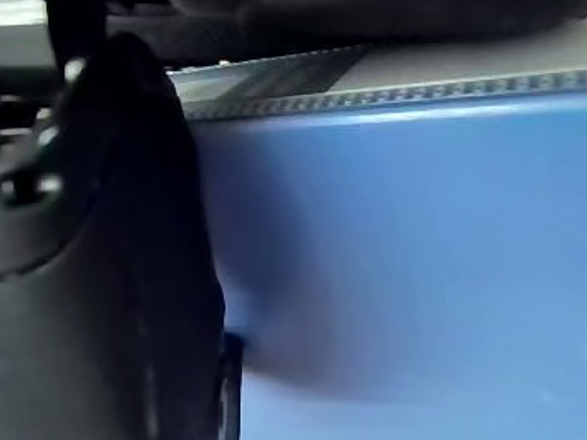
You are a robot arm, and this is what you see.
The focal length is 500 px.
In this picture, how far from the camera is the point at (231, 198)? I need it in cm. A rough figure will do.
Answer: Approximately 8 centimetres.
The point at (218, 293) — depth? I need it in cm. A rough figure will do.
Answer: It's roughly 8 centimetres from the lens.
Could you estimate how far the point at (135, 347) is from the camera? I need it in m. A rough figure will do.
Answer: About 0.06 metres from the camera.
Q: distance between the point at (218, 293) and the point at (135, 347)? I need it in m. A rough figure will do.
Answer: That's roughly 0.02 metres.
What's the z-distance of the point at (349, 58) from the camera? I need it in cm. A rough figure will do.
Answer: Close to 8 centimetres.
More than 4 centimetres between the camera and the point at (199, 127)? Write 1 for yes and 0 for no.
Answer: 1
